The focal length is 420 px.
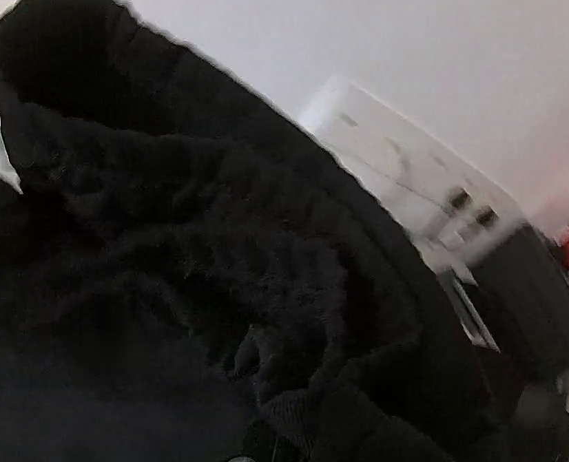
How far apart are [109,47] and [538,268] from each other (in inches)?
25.71

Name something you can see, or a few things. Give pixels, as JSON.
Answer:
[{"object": "black fleece garment", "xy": [187, 236]}]

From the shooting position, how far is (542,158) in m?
0.547

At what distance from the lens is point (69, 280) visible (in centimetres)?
18.5

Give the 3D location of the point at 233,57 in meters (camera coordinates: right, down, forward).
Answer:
(-0.059, -0.192, 0.439)

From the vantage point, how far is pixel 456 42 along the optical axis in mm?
431

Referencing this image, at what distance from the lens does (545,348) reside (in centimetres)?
53.5

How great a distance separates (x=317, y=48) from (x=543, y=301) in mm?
495

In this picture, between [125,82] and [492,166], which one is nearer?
[125,82]

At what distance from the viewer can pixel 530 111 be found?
0.494 metres

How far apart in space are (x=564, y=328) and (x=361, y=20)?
51.2 centimetres

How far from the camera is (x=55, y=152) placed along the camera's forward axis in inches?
6.19

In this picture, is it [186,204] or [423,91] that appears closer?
[186,204]

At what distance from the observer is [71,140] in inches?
6.16

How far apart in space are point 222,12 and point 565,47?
16.55 inches

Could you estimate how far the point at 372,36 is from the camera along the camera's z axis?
0.428m

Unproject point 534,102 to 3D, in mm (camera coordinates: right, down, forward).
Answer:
(332, -182, 483)

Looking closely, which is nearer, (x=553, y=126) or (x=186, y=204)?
(x=186, y=204)
